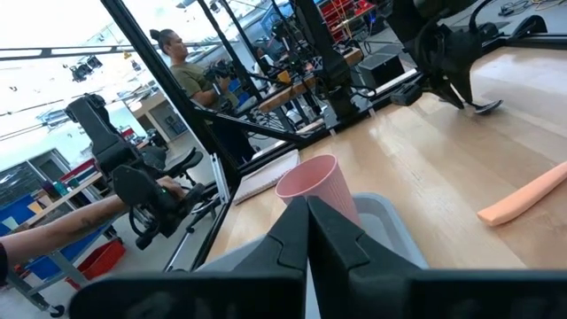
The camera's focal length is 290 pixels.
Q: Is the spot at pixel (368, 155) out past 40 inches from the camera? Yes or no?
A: No.
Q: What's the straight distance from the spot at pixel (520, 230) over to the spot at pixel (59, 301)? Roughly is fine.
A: 161 inches.
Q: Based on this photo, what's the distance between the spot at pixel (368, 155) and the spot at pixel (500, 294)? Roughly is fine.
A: 21 inches.
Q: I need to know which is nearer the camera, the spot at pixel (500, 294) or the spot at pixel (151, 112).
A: The spot at pixel (500, 294).
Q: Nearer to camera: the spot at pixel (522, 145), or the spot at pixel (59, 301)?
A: The spot at pixel (522, 145).
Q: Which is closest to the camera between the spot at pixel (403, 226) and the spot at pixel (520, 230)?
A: The spot at pixel (520, 230).
